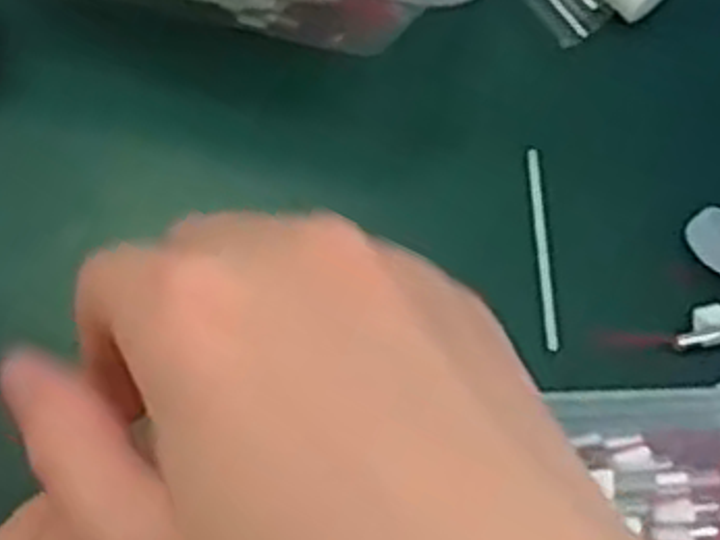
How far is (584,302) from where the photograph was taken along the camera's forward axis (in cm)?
34.2

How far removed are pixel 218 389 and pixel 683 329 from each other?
18.9 centimetres

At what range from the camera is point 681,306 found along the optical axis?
0.34 metres

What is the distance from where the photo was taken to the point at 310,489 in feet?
0.59

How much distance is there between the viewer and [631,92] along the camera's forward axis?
370mm

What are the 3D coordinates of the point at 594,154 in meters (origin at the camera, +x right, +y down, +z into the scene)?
(0.067, -0.034, 0.360)

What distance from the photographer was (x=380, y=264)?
0.663 feet

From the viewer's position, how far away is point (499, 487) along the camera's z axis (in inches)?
7.15

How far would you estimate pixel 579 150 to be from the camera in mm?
360

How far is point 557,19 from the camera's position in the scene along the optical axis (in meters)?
0.37

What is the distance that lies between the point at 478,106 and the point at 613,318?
7.3 cm

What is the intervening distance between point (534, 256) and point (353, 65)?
0.08m

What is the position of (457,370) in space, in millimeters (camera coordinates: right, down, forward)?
(15, 15, 192)

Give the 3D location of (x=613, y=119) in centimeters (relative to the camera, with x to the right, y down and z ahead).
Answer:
(7.4, -4.5, 36.6)

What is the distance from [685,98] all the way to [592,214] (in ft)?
0.17

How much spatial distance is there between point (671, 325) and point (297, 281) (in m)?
0.18

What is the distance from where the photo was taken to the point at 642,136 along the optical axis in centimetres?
36.5
